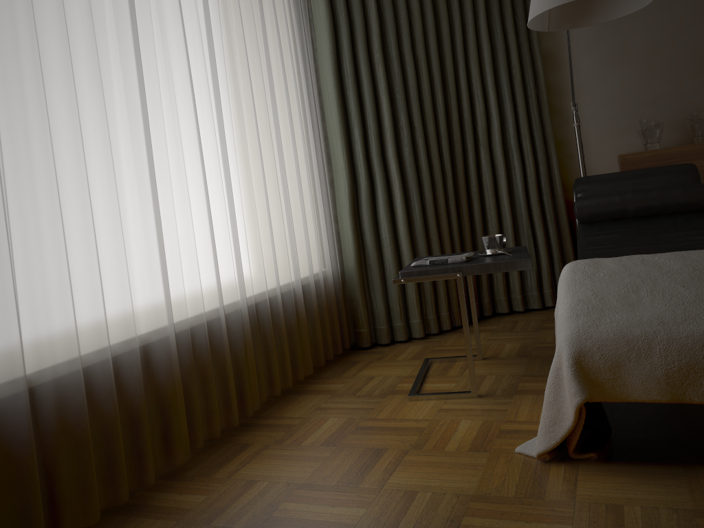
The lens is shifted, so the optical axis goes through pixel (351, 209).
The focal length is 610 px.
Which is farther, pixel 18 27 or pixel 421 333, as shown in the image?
pixel 421 333

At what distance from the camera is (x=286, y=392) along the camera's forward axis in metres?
2.78

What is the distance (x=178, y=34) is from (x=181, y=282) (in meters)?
0.94

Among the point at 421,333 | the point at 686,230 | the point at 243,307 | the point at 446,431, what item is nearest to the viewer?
the point at 446,431

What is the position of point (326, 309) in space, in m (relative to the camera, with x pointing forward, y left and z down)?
(3.11, 0.13, 0.51)

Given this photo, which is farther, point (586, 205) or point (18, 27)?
point (586, 205)

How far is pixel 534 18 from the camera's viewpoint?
2420 millimetres

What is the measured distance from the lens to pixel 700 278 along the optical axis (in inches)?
71.0

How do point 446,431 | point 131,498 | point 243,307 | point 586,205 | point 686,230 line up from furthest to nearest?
point 586,205
point 686,230
point 243,307
point 446,431
point 131,498

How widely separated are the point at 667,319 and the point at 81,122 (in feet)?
5.86

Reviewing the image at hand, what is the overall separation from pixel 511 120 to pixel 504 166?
0.29 m

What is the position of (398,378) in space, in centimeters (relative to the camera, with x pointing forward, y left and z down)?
(277, -21, 77)

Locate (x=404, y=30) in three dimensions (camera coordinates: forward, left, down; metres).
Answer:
(3.52, -0.30, -1.04)

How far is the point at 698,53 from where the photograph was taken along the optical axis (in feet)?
12.3

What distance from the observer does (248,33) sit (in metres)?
2.80

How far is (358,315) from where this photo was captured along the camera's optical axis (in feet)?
11.1

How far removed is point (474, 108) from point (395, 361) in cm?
165

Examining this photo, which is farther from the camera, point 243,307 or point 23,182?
point 243,307

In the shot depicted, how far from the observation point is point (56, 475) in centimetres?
160

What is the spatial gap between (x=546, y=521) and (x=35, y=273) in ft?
4.71

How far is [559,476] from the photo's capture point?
1664 mm

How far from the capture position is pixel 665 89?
3.83 meters

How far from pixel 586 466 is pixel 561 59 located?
3.01 m
